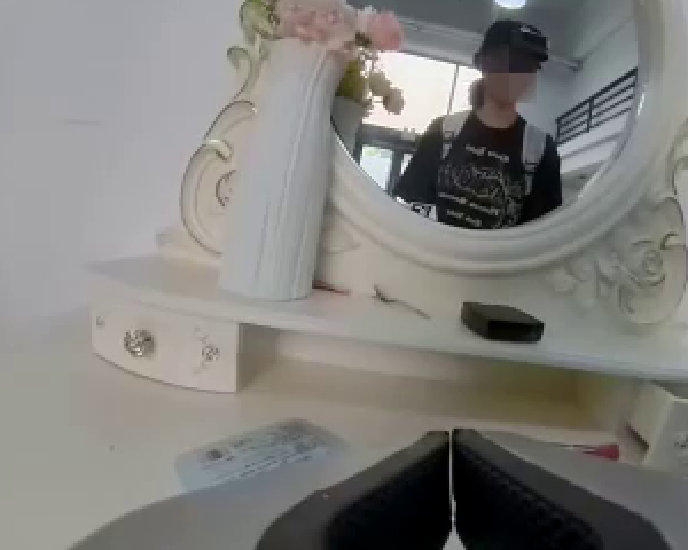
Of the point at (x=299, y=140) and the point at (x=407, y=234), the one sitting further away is the point at (x=407, y=234).
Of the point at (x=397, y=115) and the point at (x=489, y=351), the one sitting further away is the point at (x=397, y=115).
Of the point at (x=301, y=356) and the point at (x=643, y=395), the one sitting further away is the point at (x=301, y=356).
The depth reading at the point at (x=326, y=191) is 37.4 centimeters.
